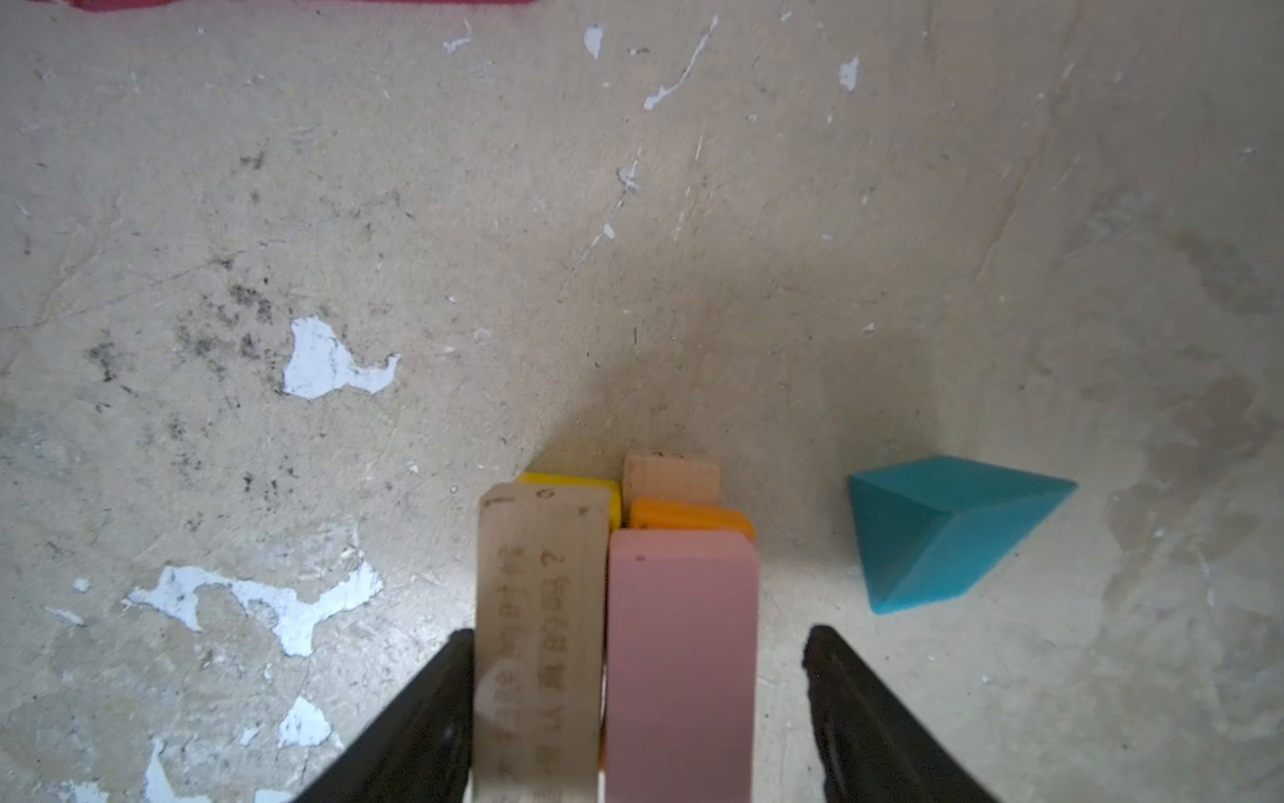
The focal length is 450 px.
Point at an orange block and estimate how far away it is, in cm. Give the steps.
Location: (687, 516)
Opposite edges: (628, 512), (752, 525)
Apparent span = √((752 - 628)² + (525 - 512)²) = 125 px
Real span ≈ 3.0 cm
Distance = focal length · real span / apparent span = 450 · 3.0 / 125 = 10.8 cm
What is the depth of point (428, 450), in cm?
12.8
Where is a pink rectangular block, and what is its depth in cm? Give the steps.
Location: (680, 627)
Opposite edges: (606, 665), (756, 669)
Apparent span = √((756 - 606)² + (669 - 665)²) = 150 px
Real span ≈ 2.9 cm
Distance = focal length · real span / apparent span = 450 · 2.9 / 150 = 8.7 cm
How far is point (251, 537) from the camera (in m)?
0.127
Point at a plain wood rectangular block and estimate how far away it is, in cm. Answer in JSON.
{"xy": [540, 627], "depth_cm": 8.6}
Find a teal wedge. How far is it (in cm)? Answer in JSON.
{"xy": [937, 537], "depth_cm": 9.9}
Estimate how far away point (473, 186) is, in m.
0.125
